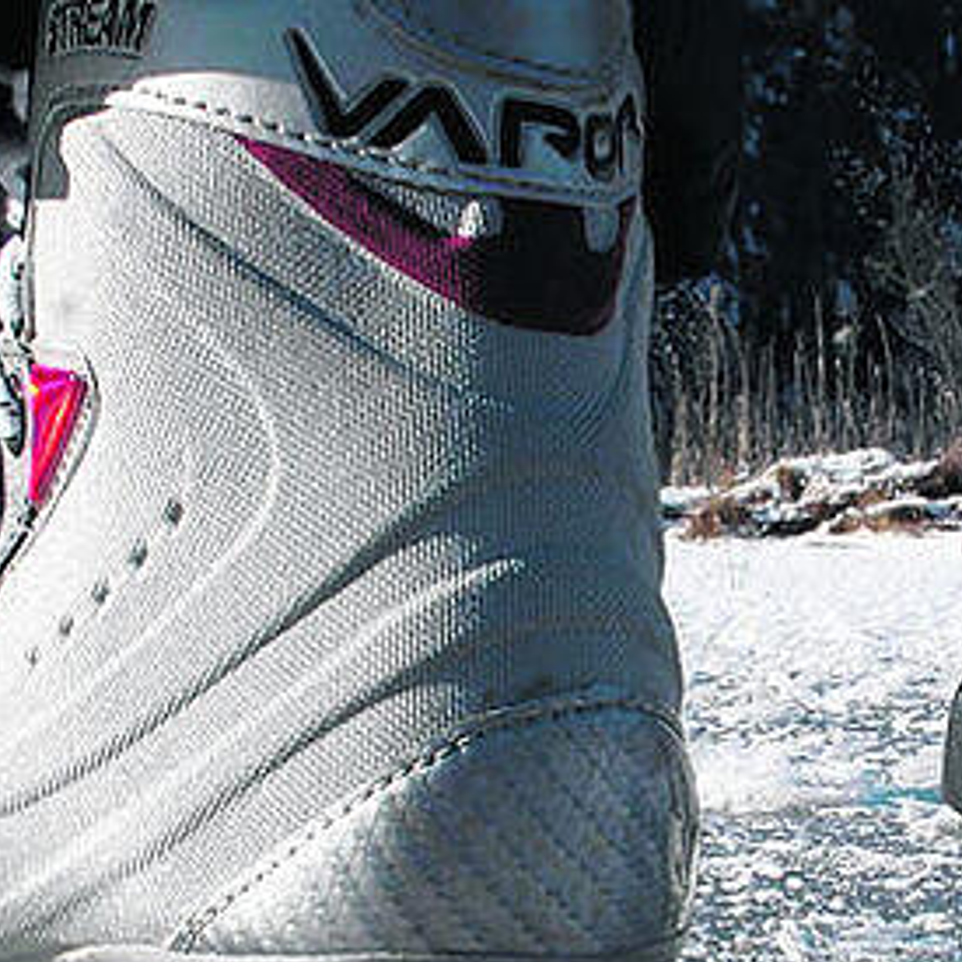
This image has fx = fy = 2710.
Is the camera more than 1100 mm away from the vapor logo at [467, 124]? no
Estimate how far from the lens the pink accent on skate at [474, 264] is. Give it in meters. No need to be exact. About 0.50 m.
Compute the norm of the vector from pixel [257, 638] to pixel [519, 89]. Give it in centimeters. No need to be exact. About 11 cm.
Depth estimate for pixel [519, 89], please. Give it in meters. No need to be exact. About 0.50 m from the camera.
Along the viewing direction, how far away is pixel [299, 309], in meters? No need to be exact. The depth is 0.50 m.
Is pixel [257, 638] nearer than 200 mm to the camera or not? no
